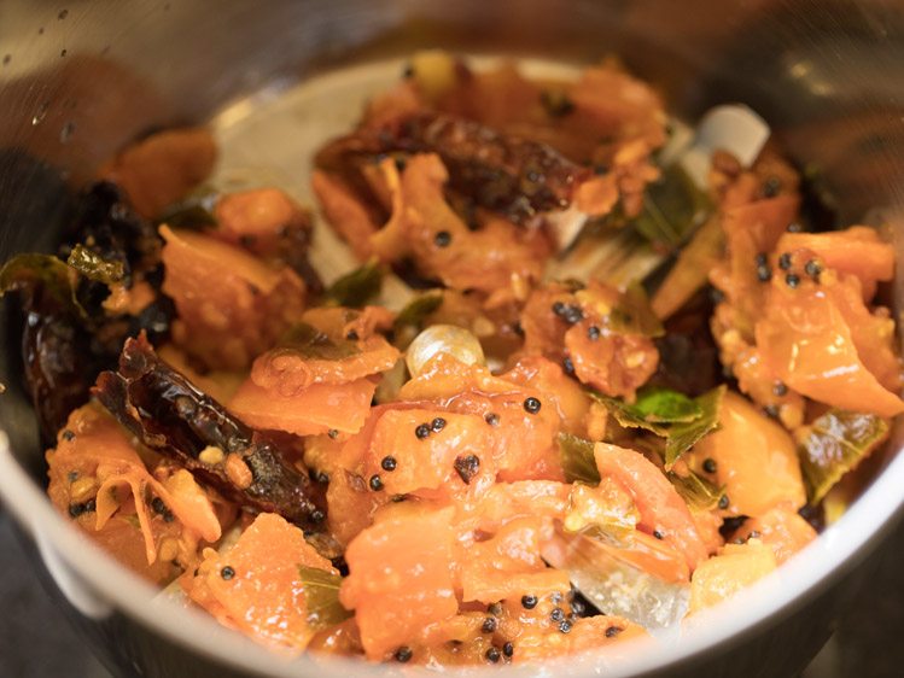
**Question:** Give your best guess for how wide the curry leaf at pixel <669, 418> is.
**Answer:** approx. 1.0 cm

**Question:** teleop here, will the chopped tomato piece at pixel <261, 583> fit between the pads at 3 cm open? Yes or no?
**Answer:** yes

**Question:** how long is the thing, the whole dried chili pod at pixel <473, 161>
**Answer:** approx. 3.9 cm

